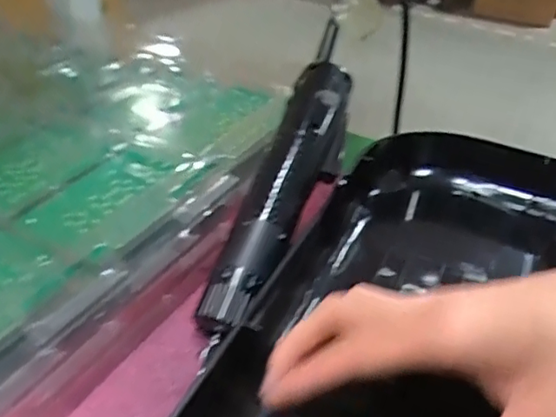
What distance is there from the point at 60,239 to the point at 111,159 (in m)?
0.080

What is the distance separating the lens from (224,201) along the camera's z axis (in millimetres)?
358

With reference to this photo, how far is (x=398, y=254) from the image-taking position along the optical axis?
0.432m

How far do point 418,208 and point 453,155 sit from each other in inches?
1.86

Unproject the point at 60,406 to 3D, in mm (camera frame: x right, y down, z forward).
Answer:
(-100, 91, 269)

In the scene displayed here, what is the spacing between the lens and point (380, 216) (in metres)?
0.444

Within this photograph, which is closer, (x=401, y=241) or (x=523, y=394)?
(x=523, y=394)

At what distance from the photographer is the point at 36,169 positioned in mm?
363

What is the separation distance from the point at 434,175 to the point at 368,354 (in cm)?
21.9

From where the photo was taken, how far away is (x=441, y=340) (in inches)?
9.33

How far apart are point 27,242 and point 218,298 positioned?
103 millimetres

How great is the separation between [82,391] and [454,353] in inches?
6.85

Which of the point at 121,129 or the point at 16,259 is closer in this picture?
the point at 16,259

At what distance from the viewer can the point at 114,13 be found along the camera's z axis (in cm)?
133.7

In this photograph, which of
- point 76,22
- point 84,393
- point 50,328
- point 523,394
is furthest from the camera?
point 76,22

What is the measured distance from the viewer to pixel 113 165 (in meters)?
0.368

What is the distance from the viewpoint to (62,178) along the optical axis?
0.355 m

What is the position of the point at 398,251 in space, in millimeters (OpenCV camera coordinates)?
(89, 32, 433)

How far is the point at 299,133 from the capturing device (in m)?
0.355

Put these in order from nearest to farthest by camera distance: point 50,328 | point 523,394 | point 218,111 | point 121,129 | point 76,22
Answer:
1. point 523,394
2. point 50,328
3. point 121,129
4. point 218,111
5. point 76,22

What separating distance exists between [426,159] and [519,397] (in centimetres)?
22.9

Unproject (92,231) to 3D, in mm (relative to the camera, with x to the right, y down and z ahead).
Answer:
(-101, 12, 317)

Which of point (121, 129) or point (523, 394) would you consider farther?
point (121, 129)
